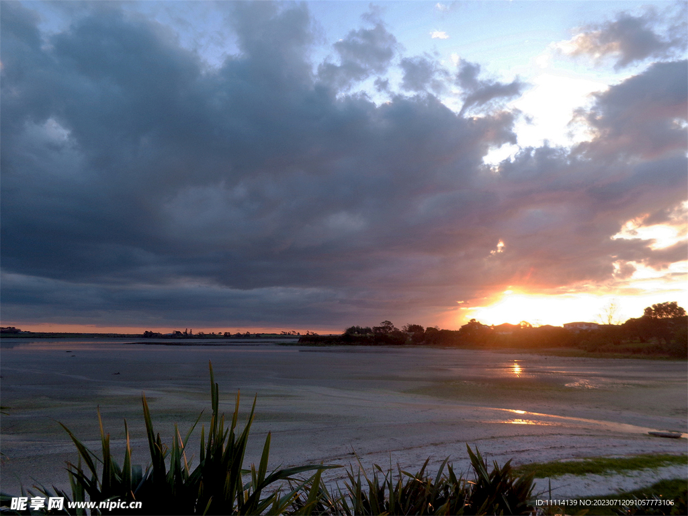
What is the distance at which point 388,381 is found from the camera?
3119cm

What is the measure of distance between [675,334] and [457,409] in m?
67.3

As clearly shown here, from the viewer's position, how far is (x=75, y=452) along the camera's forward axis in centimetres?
1166

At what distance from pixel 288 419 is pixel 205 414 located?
10.9 feet

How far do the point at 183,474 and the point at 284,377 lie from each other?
31479 millimetres

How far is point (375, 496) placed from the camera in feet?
13.9

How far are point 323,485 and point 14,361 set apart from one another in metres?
57.1

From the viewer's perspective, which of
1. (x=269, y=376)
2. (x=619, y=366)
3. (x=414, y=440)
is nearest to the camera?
(x=414, y=440)

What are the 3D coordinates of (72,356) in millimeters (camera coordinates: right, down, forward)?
(-38654, 13952, 56844)

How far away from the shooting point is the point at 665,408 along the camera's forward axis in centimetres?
2050

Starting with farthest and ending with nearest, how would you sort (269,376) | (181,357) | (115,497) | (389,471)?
(181,357) > (269,376) > (389,471) > (115,497)

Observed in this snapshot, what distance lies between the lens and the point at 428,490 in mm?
4473

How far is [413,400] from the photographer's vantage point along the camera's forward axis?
21.5 metres

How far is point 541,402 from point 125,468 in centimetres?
2319

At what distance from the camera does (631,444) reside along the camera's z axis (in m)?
11.9

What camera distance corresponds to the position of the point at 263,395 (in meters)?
22.2

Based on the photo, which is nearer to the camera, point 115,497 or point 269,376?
point 115,497

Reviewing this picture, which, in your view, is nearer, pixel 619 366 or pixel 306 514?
pixel 306 514

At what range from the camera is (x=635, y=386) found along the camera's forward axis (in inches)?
1139

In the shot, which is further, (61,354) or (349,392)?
(61,354)

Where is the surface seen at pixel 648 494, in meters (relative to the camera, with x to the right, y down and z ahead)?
(5.45, 4.24, 7.16)

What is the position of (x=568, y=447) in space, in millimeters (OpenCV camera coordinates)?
(6320, 5325, 11273)

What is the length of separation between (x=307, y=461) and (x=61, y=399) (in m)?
17.8
